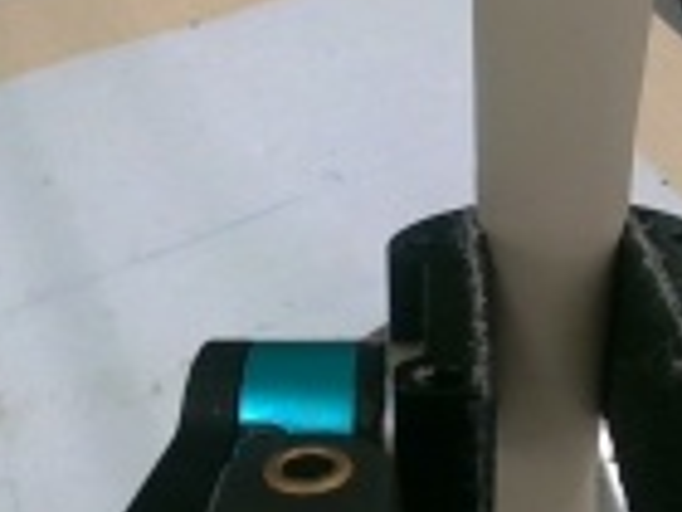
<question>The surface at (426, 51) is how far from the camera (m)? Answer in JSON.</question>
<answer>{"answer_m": 0.478}</answer>
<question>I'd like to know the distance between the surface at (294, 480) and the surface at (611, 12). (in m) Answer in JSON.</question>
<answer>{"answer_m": 0.042}</answer>
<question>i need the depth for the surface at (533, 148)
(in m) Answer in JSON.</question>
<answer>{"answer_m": 0.086}</answer>
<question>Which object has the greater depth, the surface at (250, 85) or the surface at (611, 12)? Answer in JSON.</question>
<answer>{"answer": "surface at (250, 85)"}</answer>
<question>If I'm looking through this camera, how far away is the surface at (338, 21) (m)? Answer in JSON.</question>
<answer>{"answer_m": 0.498}</answer>
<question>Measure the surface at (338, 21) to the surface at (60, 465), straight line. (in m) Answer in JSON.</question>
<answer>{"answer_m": 0.246}</answer>
